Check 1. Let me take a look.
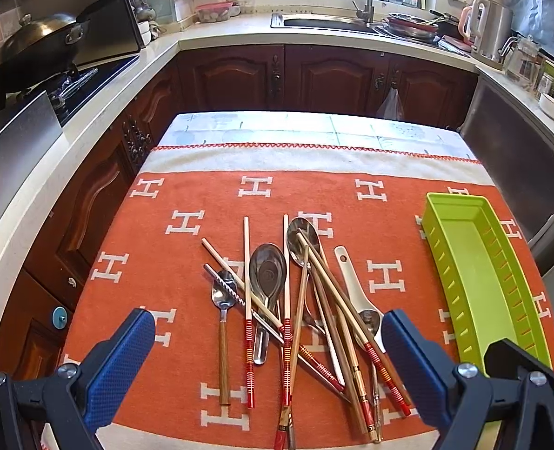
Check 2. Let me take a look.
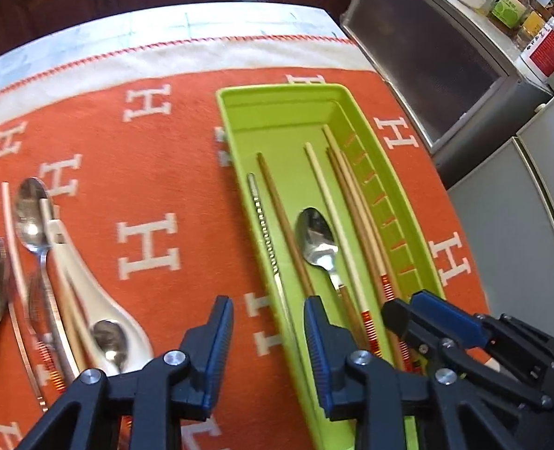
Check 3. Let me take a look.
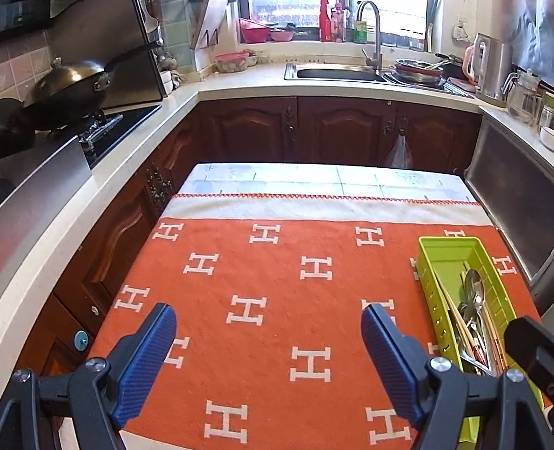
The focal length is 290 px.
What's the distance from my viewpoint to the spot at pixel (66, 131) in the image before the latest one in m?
about 0.22 meters
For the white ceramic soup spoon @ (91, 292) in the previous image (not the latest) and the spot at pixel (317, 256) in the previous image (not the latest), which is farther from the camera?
the spot at pixel (317, 256) in the previous image (not the latest)
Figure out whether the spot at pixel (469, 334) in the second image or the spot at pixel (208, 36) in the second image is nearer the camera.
the spot at pixel (469, 334) in the second image
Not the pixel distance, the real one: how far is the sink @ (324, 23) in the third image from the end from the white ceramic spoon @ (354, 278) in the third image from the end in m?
about 1.14 meters
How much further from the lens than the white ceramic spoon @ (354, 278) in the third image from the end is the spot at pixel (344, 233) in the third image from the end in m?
about 0.07 meters
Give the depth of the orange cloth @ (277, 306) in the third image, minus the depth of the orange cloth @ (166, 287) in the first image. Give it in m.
0.06 meters
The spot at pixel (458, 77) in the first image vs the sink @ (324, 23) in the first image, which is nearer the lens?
the spot at pixel (458, 77) in the first image
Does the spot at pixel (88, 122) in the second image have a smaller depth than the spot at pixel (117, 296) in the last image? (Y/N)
Y
